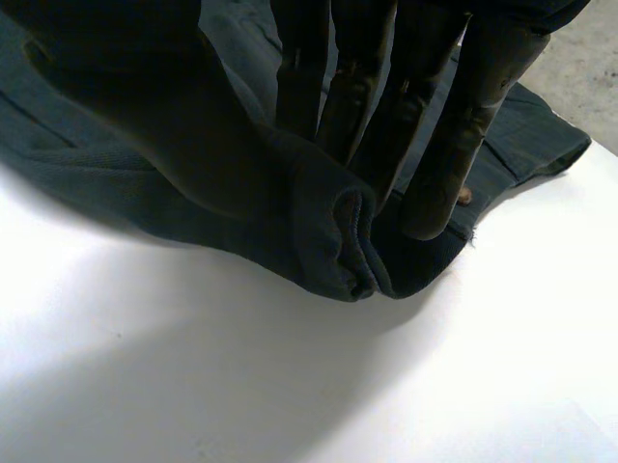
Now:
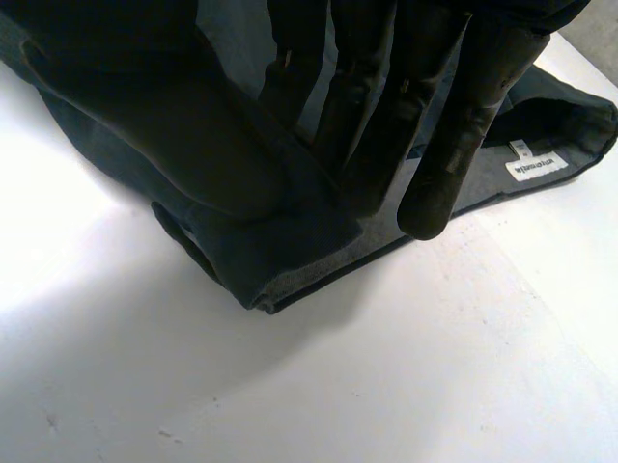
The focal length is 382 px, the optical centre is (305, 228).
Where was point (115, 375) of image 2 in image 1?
out of view
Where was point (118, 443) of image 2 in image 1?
out of view
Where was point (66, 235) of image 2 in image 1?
out of view
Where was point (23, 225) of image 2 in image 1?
out of view
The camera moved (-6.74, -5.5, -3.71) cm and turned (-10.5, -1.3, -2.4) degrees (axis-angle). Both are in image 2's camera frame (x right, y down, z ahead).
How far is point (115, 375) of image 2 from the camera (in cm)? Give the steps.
Match in image 1: out of view, so can't triangulate
Estimated depth ≈ 11.6 cm
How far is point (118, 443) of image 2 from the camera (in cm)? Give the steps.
Match in image 1: out of view, so can't triangulate
Estimated depth ≈ 10.8 cm
